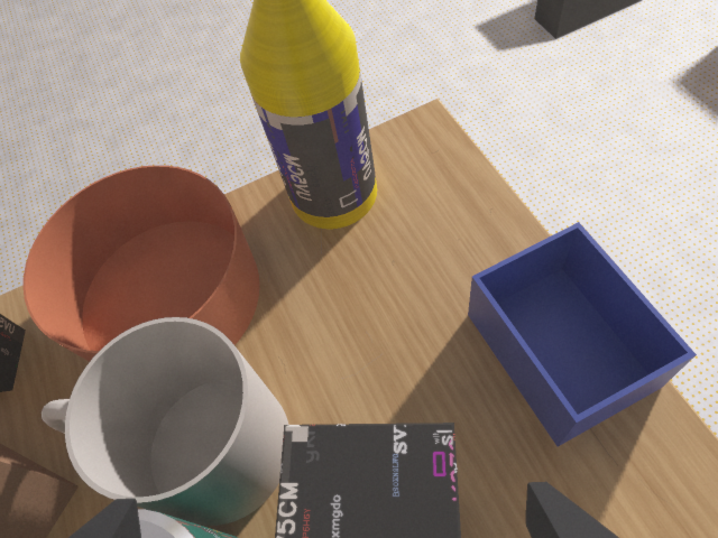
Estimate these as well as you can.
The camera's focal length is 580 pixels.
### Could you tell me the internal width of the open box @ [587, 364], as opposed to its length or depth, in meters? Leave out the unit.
0.066

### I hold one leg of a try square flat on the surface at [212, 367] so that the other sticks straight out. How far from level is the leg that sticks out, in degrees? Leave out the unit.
0

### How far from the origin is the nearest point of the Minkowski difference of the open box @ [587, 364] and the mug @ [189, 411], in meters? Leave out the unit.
0.129

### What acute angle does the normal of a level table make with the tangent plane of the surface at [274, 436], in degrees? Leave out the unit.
0

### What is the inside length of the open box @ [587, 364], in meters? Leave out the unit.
0.088

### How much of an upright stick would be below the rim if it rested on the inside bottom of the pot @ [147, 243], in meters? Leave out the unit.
0.060

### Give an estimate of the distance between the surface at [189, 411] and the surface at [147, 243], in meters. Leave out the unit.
0.137

